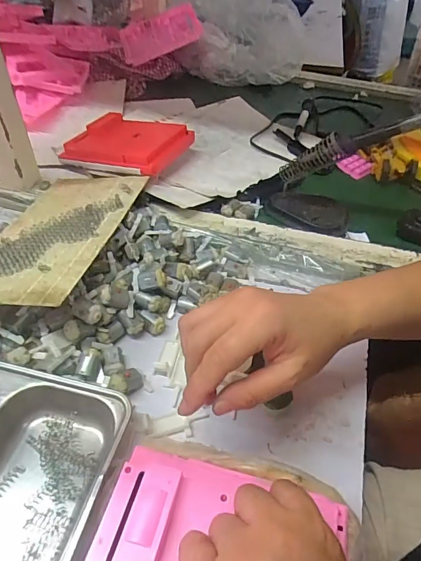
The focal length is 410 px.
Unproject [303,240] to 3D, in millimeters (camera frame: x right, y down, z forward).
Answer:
(119, -51, 522)

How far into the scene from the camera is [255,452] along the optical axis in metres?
0.350

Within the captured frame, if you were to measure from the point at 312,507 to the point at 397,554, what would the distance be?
18.8 centimetres

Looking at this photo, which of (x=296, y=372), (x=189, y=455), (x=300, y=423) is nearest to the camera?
(x=296, y=372)

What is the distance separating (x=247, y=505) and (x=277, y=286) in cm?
28.7

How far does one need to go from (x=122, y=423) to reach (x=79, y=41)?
82.0 centimetres

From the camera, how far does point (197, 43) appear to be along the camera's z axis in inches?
32.87

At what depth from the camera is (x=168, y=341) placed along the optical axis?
424 millimetres

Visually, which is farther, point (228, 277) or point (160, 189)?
point (160, 189)

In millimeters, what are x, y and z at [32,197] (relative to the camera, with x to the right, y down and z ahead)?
(-240, -110, 566)

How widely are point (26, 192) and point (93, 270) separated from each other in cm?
19.9

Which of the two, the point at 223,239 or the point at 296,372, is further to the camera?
the point at 223,239

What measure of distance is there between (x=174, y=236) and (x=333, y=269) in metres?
0.194

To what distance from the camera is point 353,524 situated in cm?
27.9

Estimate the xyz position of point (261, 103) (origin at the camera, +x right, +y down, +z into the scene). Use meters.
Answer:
(0.112, -0.386, 0.902)

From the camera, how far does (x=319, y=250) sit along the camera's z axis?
1.662 feet

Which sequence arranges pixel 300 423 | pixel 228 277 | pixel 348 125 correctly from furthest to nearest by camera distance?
1. pixel 348 125
2. pixel 228 277
3. pixel 300 423

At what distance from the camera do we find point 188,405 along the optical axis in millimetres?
265

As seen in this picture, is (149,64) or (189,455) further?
(149,64)

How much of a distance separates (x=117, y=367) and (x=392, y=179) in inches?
20.19

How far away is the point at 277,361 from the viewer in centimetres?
27.4

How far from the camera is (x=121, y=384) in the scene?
371 millimetres

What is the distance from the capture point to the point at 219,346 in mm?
259
